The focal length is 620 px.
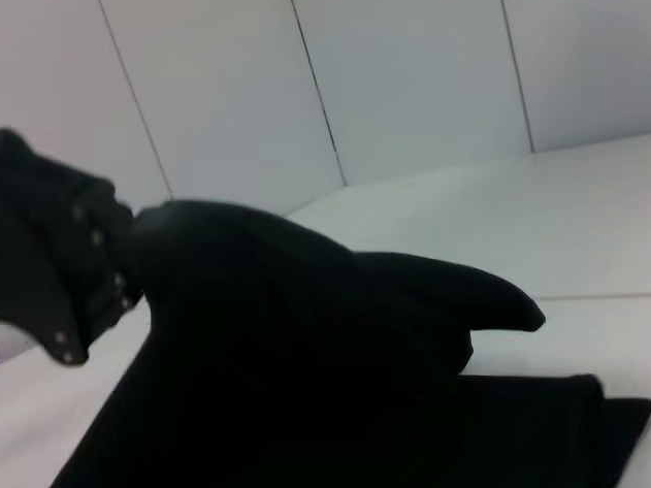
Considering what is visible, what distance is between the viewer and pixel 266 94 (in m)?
1.143

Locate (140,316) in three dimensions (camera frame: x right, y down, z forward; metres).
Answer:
(-0.233, 0.091, 0.795)

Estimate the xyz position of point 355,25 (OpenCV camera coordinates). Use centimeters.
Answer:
(5.4, -39.2, 112.6)

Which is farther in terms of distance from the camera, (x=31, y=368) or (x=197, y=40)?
(x=197, y=40)

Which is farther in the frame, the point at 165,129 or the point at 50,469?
the point at 165,129

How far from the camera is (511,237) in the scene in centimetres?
65.0

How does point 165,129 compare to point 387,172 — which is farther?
point 387,172

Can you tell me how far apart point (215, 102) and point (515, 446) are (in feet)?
2.880

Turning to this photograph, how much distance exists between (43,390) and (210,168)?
516 millimetres

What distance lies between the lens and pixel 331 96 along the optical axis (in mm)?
1218

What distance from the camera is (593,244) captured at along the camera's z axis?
1.842 feet

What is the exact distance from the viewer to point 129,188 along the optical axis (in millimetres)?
956

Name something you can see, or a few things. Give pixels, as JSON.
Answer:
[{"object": "lifted cloth", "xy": [295, 336]}]

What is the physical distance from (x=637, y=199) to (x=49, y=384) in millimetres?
631

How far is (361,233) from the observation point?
86.4 centimetres

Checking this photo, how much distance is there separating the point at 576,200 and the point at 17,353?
730mm

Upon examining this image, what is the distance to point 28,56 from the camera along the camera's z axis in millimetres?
854

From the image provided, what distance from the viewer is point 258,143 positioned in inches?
44.53
